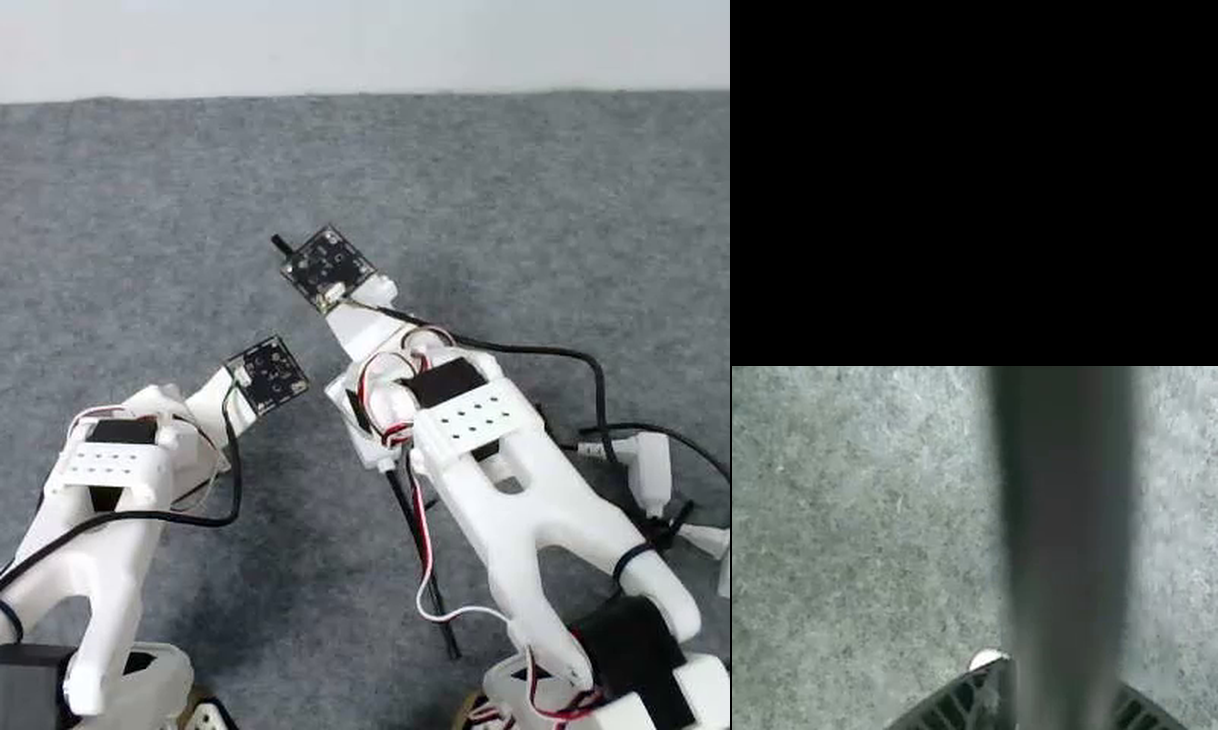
The depth at pixel (873, 417) is 19 centimeters.
In camera coordinates, pixel (805, 601) has a depth of 18 centimeters.
In camera coordinates, pixel (952, 674) has a depth of 18 centimeters.
Pixel (939, 529) sits 18 centimeters from the camera.
The estimated depth of pixel (1177, 697) from the camera is 18 centimeters.
From the lens, pixel (926, 680) is about 18 centimeters away.
The camera sees pixel (938, 427) at a depth of 19 centimeters.
